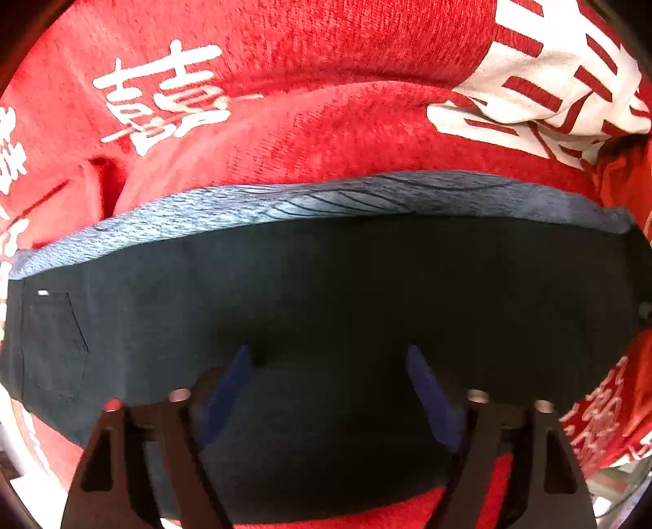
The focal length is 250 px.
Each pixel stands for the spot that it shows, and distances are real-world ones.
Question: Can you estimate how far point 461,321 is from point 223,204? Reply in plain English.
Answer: 16.1cm

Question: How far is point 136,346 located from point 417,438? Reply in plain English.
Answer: About 17.4cm apart.

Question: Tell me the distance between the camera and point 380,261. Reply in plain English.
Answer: It's about 13.4cm away.

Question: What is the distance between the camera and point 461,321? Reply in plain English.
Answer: It's 12.5cm away.

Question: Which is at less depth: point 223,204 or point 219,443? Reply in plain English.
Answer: Point 219,443, it seems.

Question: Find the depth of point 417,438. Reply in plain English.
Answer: The depth is 10.7cm.

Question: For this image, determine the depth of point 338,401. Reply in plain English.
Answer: Around 11.5cm.

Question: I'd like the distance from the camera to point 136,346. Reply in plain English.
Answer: Maybe 12.1cm.

